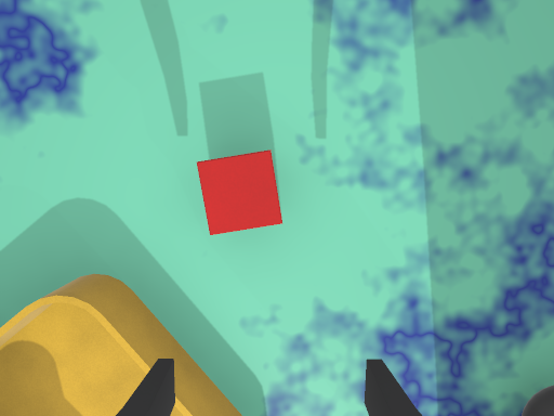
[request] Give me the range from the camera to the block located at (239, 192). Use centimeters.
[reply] ~14.6 cm.
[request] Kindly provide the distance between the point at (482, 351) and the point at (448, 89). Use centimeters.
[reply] ~13.8 cm.
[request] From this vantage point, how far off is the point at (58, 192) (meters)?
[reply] ~0.177 m.
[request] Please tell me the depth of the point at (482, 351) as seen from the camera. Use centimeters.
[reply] ~18.7 cm.
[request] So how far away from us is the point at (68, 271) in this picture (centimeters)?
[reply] ~18.1 cm.
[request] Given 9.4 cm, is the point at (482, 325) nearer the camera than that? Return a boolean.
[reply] False
